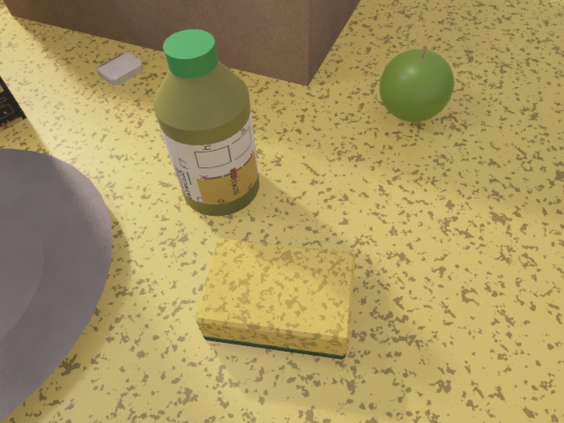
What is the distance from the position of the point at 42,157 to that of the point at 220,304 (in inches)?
8.52

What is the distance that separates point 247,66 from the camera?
44.5cm

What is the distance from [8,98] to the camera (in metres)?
0.397

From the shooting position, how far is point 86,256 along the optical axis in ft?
1.021

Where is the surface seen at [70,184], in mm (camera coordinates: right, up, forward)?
(-166, 21, 350)

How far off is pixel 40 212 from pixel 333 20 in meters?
0.322

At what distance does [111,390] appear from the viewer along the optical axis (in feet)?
0.878

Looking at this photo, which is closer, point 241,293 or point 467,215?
point 241,293

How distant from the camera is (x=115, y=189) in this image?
0.363 m

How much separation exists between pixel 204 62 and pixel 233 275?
0.128 metres

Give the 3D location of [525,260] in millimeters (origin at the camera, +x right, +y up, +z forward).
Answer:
(170, -34, 310)

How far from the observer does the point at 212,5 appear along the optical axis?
1.332 feet

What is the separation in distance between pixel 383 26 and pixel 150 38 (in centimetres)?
25.2

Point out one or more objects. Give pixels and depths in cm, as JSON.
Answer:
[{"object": "bottle", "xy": [207, 126], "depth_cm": 27.2}, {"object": "plug", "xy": [120, 69], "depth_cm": 44.4}]

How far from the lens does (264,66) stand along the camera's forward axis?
0.436 m

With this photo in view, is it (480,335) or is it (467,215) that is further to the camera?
(467,215)

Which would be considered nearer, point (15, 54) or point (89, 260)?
point (89, 260)

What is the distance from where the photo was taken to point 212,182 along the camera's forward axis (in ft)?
1.021
